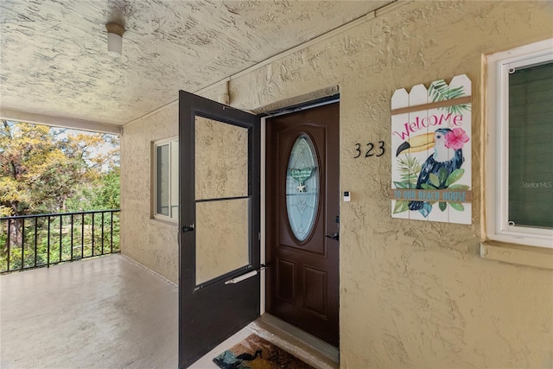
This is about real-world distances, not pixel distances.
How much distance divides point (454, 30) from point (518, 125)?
23.2 inches

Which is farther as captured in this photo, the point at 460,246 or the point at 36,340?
the point at 36,340

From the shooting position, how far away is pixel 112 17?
149 cm

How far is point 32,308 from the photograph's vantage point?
2.62 m

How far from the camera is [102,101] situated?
10.3 feet

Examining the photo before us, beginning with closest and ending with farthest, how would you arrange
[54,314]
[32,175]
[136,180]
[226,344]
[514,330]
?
[514,330]
[226,344]
[54,314]
[136,180]
[32,175]

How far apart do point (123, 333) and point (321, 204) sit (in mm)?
2274

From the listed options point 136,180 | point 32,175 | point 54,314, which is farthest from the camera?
point 32,175

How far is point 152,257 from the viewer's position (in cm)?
361

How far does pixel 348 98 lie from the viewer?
1560mm

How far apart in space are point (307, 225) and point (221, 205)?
0.87m

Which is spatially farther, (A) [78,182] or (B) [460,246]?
(A) [78,182]

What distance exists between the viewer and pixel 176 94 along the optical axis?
9.69ft

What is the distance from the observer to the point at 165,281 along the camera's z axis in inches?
129

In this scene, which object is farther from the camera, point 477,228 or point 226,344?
point 226,344

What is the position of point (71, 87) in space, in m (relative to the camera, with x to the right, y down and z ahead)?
(-2.43, -1.15, 2.64)

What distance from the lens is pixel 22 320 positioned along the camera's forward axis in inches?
93.9

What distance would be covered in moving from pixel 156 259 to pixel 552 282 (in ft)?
13.3

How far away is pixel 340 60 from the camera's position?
1596mm

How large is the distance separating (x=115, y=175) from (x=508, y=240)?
863 cm

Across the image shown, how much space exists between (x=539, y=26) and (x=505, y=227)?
929 millimetres

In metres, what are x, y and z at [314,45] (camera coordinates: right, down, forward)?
(0.29, -1.08, 1.73)

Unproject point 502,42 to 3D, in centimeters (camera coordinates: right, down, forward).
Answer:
(109, -69, 108)
